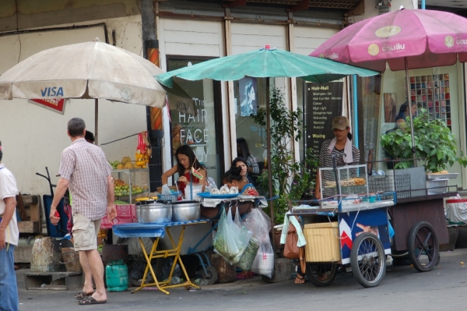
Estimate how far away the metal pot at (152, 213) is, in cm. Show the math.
Edge pixels: (136, 212), (172, 212)
True size: about 39.1 cm
Size in the image = 172 - 136 = 36 px
Focal length: about 1120 px
Distance = focal length * true size / size in the image = 1120 * 39.1 / 36 = 1216.4 cm
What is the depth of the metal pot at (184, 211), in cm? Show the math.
Edge pixels: (172, 211), (200, 211)
True size: about 31.5 cm
Size in the image = 200 - 172 = 28 px
Distance = focal length * true size / size in the image = 1120 * 31.5 / 28 = 1260.0 cm
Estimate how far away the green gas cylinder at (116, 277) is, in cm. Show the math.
Edge pixels: (116, 261), (116, 291)
True size: about 35.6 cm
Size in the image = 291 - 261 = 30 px
Distance = focal length * true size / size in the image = 1120 * 35.6 / 30 = 1329.1 cm
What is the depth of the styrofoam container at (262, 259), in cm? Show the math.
Edge pixels: (252, 264), (273, 263)
True size: about 24.8 cm
Size in the image = sqrt((273 - 252)^2 + (264 - 263)^2) = 21 px
Distance = focal length * true size / size in the image = 1120 * 24.8 / 21 = 1322.7 cm
